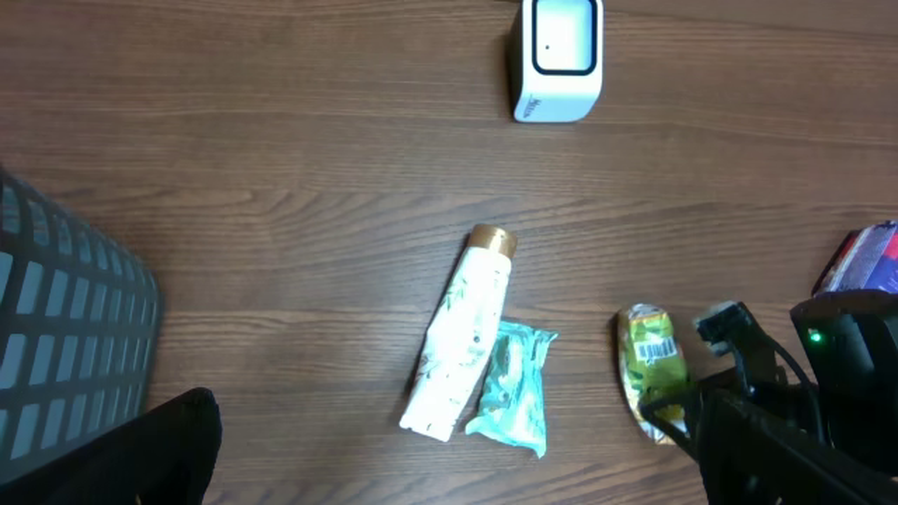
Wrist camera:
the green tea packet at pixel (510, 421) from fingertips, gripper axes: 5.4 cm right, 25.6 cm down and 24.2 cm forward.
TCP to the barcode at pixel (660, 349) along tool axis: 28.4 cm.
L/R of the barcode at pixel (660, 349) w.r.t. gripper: Right.
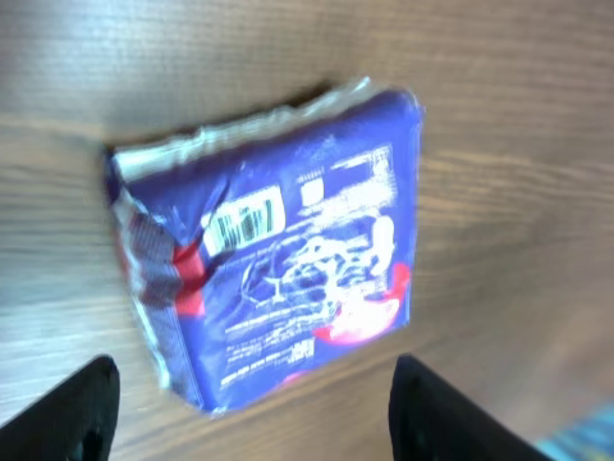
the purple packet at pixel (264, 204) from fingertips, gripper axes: 0.7 cm right, 1.5 cm up and 6.9 cm forward.
